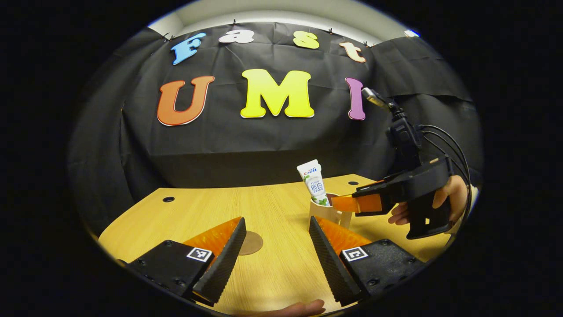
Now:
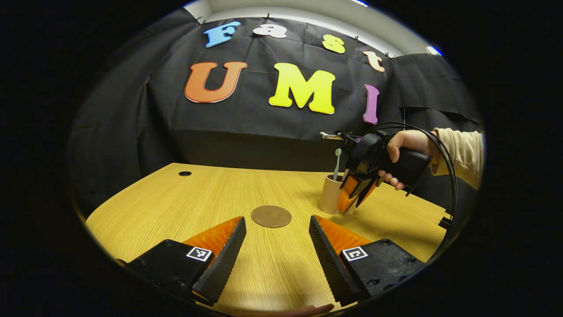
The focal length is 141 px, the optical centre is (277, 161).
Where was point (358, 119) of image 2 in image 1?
[343, 118]
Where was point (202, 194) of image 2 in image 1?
[181, 222]
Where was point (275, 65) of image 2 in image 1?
[243, 73]
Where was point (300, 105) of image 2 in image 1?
[275, 113]
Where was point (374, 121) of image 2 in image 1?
[362, 117]
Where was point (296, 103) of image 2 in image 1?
[270, 111]
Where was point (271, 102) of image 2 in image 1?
[243, 114]
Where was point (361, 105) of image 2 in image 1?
[344, 101]
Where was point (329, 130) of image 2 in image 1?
[311, 135]
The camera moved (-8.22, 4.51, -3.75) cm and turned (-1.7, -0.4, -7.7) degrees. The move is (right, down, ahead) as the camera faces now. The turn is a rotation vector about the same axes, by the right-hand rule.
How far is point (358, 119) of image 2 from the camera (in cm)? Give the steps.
Match in image 1: (343, 118)
Lens distortion: too large to triangulate
Depth: about 69.7 cm
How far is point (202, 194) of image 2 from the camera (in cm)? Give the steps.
Match in image 1: (181, 222)
Lens distortion: too large to triangulate
Depth: about 32.6 cm
